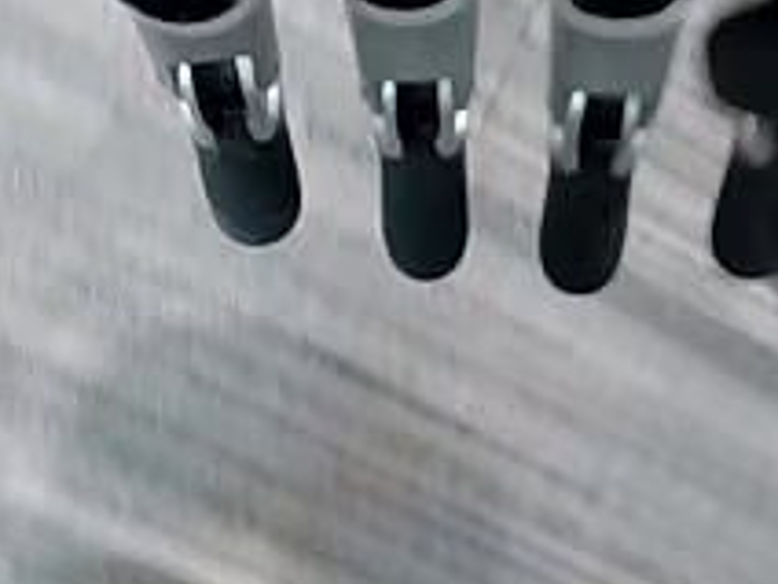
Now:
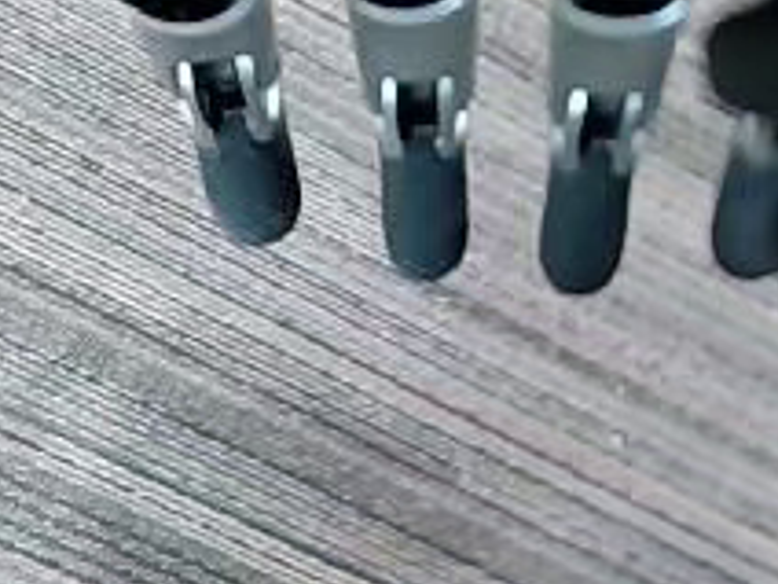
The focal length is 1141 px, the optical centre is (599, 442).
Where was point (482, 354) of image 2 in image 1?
[357, 391]
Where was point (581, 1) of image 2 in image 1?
on the gripper
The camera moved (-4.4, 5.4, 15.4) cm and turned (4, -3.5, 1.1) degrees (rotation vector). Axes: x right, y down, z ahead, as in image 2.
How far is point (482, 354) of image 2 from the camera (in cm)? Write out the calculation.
In image 1: (357, 391)
Lens distortion: small
Corrected for the turn = (357, 391) rotated by (-4, 3.5, -1.1) degrees = (429, 475)
Shift in y = 475 - 354 = 121 px
Pixels from centre = 475 - 442 = 33 px
Depth = (focal length * move down - pixels from centre * move ahead) / shift = (1141 * 5.4 - 33 * 15.4) / 121 = (6161.4 - 508.2) / 121 = 5653.2 / 121 = 46.7 cm
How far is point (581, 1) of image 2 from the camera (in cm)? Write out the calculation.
In image 1: it moves with the camera, so can't triangulate
Estimated depth ≈ 13.5 cm
